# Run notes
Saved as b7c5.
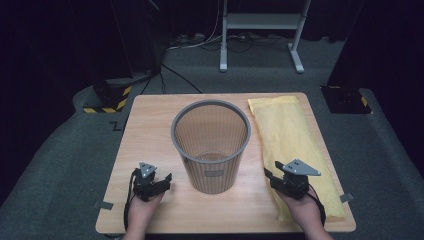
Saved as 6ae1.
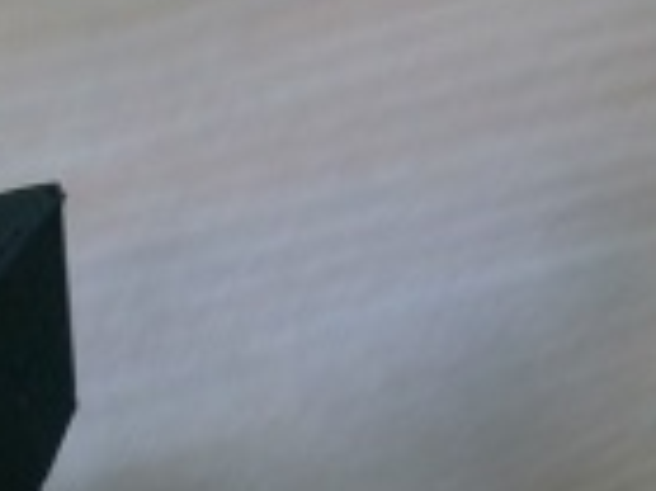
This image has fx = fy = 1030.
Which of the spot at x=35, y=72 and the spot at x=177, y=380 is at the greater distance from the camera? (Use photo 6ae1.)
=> the spot at x=35, y=72
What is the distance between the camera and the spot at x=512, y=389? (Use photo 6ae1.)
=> 12.7 centimetres
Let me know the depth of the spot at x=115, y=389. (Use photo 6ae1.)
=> 12.4 centimetres
